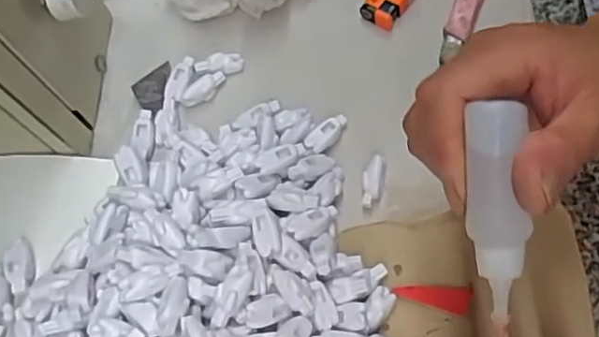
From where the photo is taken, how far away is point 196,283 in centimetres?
31.3

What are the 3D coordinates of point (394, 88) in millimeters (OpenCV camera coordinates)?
(57, -48, 371)

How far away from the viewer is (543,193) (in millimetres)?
195

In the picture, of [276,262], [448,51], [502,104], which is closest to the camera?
[502,104]

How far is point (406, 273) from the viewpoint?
1.086ft

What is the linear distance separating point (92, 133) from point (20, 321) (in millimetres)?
115

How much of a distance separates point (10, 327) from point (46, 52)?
142 mm

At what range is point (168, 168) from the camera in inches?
14.05

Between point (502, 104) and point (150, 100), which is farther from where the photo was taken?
point (150, 100)

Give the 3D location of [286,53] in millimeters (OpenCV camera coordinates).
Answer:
(-7, -72, 400)

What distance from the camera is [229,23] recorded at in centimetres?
41.9

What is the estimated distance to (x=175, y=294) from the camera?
304mm

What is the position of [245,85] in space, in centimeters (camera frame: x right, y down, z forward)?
(-3.1, -5.1, 39.4)

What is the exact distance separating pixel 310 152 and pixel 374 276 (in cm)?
8.0

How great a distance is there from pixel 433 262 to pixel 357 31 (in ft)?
0.516

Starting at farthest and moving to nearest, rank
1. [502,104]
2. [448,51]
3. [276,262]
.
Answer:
[448,51], [276,262], [502,104]

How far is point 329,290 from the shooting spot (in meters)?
0.318

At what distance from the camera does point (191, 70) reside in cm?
40.0

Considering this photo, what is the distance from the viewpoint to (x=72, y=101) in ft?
1.245

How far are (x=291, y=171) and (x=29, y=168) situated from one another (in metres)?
0.149

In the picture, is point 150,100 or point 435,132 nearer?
point 435,132

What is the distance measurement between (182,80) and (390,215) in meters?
0.154

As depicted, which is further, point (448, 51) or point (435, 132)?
point (448, 51)
